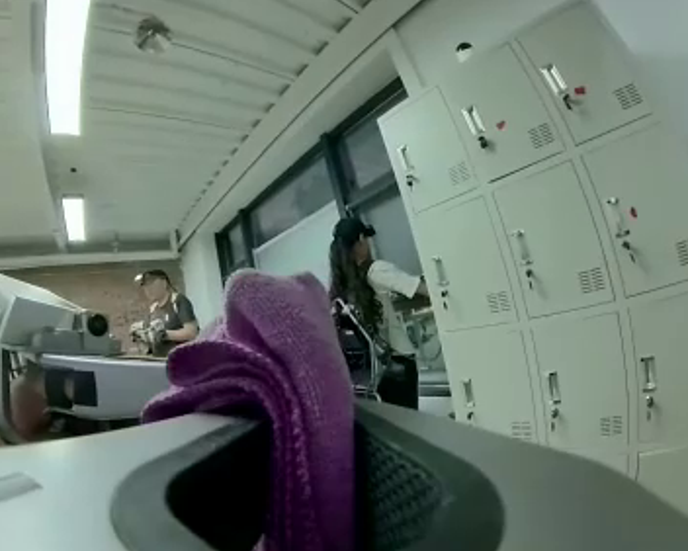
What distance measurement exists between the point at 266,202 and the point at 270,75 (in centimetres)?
155.5

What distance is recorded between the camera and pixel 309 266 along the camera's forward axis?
282.2cm

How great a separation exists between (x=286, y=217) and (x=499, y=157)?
245.6 centimetres

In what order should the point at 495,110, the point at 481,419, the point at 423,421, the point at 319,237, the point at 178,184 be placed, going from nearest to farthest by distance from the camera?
the point at 423,421, the point at 495,110, the point at 481,419, the point at 319,237, the point at 178,184

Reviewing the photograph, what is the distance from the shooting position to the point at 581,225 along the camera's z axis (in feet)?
2.48

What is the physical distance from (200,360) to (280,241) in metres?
3.13

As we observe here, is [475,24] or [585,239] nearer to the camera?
[585,239]

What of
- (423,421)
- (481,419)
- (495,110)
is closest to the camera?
(423,421)

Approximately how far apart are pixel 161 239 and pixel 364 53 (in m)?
4.15

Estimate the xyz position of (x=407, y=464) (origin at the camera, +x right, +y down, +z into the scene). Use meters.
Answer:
(0.017, 0.049, 0.071)

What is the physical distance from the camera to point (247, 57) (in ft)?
5.51

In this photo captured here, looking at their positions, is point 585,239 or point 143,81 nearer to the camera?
point 585,239

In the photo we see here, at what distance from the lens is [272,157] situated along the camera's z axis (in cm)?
258.4

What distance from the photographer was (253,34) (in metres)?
1.50

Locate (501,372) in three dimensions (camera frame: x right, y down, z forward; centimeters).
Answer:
(55.1, 34.2, 96.3)

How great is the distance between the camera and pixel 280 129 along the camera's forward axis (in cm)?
231.6

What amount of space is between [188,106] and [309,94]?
99.0 cm

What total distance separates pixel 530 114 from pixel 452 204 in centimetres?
40.4

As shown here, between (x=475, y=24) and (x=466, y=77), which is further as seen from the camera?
(x=475, y=24)

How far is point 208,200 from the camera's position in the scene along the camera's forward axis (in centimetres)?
342.9

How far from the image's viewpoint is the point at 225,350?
92 mm

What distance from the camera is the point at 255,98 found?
2133 millimetres

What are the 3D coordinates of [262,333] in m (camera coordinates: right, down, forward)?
(-0.026, 0.019, 0.092)
